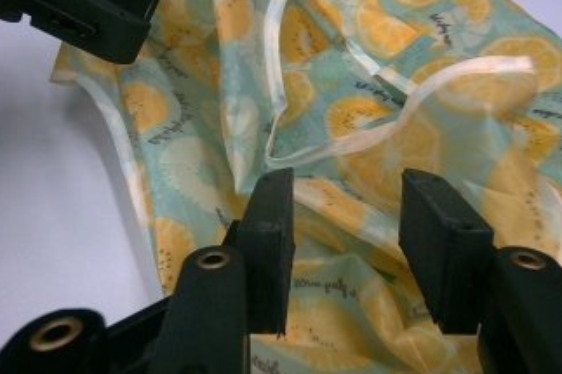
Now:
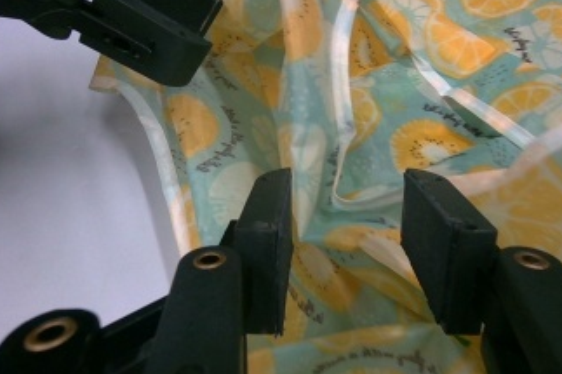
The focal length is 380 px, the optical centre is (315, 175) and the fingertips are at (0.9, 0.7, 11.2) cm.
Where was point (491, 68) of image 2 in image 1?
[411, 48]
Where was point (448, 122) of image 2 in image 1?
[377, 97]
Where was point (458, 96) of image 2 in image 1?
[384, 74]
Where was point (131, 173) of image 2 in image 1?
[93, 156]
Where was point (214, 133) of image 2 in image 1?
[165, 113]
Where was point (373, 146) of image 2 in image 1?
[309, 120]
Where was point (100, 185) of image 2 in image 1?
[64, 170]
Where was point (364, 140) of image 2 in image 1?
[301, 115]
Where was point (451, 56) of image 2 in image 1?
[379, 40]
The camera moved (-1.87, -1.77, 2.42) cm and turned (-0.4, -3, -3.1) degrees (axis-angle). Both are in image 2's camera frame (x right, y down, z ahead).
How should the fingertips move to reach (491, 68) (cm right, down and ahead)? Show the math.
Match in image 1: (411, 48)
Lens distortion: small
Corrected for the turn = (411, 48) rotated by (0.4, 3, 3.1) degrees = (440, 49)
Shift in x = 440 - 491 = -51 px
Pixels from centre = 440 - 315 = 125 px
Depth = (focal length · move right - pixels from centre · move ahead) / shift = (380 · (-1.87) - 125 · 2.42) / (-51) = (-710.6 - 302.5) / (-51) = -1013.1 / (-51) = 19.9 cm
Right of the camera = (x - centre x) · depth / focal length = (491 - 315) · 19.9 / 380 = 9.2 cm
Down from the camera = (y - centre y) · depth / focal length = (68 - 175) · 19.9 / 380 = -5.6 cm
Offset = (right, down, depth) - fingertips = (9.2, -5.6, 19.9) - (0.9, 0.7, 11.2) = (8.3, -6.3, 8.7) cm
Is that point where the fingertips would close? no
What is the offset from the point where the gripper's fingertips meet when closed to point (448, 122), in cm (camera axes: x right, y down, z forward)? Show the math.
Match in image 1: (377, 97)
Lens distortion: small
Corrected for the turn = (377, 97) rotated by (0.4, 3, 3.1) degrees = (402, 97)
Shift in x = 402 - 448 = -46 px
Pixels from centre = 402 - 315 = 87 px
Depth = (focal length · move right - pixels from centre · move ahead) / shift = (380 · (-1.87) - 87 · 2.42) / (-46) = (-710.6 - 210.54) / (-46) = -921.14 / (-46) = 20.0 cm
Right of the camera = (x - centre x) · depth / focal length = (448 - 315) · 20.0 / 380 = 7.0 cm
Down from the camera = (y - centre y) · depth / focal length = (122 - 175) · 20.0 / 380 = -2.8 cm
Offset = (right, down, depth) - fingertips = (7.0, -2.8, 20.0) - (0.9, 0.7, 11.2) = (6.1, -3.5, 8.8) cm
Is that point where the fingertips would close? no
